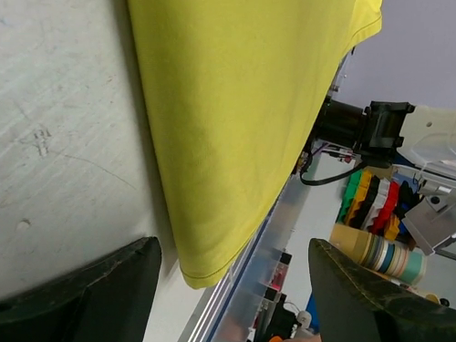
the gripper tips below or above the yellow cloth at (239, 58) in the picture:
below
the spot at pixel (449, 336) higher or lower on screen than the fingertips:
lower
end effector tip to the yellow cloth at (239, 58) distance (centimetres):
7
